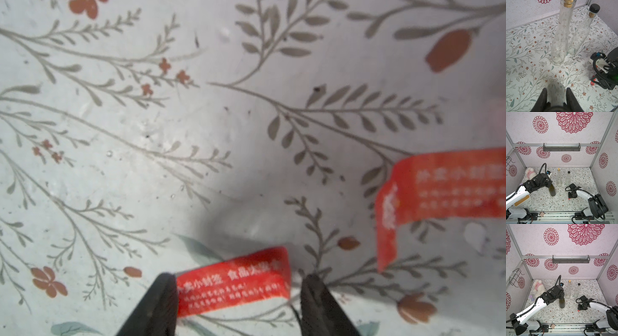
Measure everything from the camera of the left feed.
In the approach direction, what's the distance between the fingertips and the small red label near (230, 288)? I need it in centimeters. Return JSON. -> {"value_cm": 1.1}
